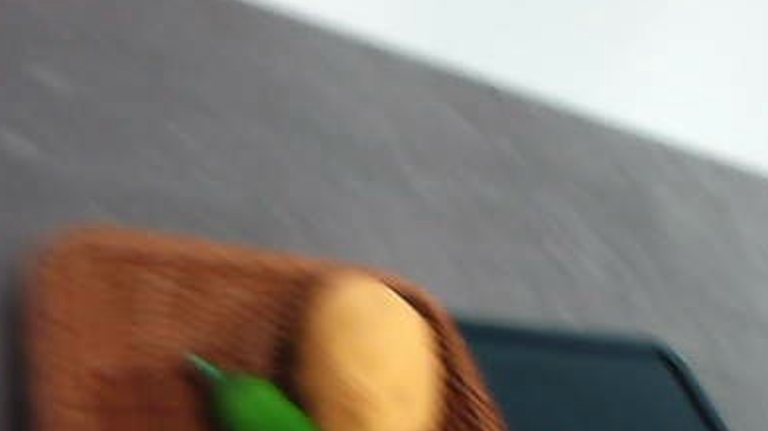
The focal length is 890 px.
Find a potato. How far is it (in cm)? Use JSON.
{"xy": [371, 384], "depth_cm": 37.3}
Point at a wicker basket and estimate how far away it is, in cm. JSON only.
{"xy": [121, 302], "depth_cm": 37.3}
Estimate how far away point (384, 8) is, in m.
0.777
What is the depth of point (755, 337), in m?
0.779
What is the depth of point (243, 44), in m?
0.667
